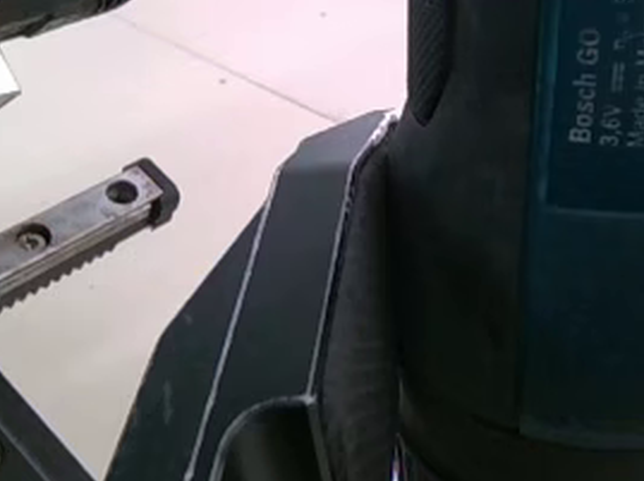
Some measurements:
**Question:** Distance of the spot at column 345, row 262 relative to the spot at column 326, row 161 (centimeters)?
**Answer:** 1.3 cm

**Question:** Under 3 cm from the camera, the spot at column 597, row 355?
**Answer:** No

**Question:** What depth would a depth sensor at the camera report for the spot at column 539, row 25 (centimeters)?
**Answer:** 6.4 cm

**Question:** What's the 3D distance the spot at column 405, row 341 to the spot at column 539, row 25 (centimeters)?
**Answer:** 3.2 cm

**Question:** Say which is nearer to the lens: the spot at column 405, row 341 or the spot at column 302, row 460.
**Answer:** The spot at column 302, row 460

**Question:** From where this photo was taken, how far away is the spot at column 326, row 161 (centimeters)?
**Answer:** 8.1 cm

**Question:** The spot at column 544, row 68 is how far from the camera (centimeters)?
**Answer:** 6.5 cm

**Question:** Camera distance of the spot at column 345, row 262 (centimeters)?
**Answer:** 7.0 cm

